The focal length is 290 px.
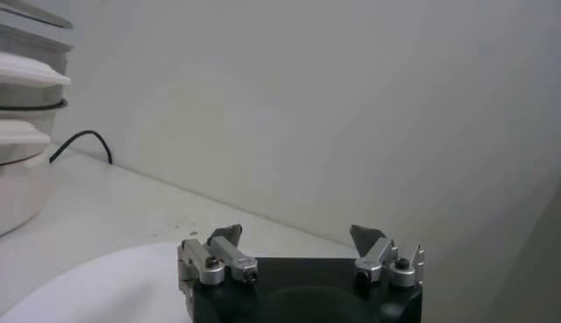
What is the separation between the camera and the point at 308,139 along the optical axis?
0.545 m

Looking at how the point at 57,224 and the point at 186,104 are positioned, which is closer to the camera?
the point at 57,224

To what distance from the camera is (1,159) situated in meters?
0.287

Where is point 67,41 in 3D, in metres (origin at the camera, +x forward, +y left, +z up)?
(0.608, 0.462, 0.258)

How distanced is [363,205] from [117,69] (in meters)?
0.576

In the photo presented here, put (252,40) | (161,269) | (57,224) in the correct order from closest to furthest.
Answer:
(161,269)
(57,224)
(252,40)

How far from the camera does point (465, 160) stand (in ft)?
1.649

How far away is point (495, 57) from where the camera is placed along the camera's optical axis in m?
0.469

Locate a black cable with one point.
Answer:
[88,132]

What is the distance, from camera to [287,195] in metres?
0.570

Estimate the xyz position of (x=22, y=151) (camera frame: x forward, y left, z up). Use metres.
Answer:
(0.308, 0.283, 0.012)

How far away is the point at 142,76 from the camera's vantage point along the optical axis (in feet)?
1.937

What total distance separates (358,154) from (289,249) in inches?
8.40

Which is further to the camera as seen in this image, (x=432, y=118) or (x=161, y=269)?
(x=432, y=118)

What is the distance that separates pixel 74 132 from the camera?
0.637 meters

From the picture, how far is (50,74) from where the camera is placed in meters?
0.267

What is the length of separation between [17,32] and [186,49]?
32.8 cm

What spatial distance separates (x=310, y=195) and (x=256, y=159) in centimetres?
12.8
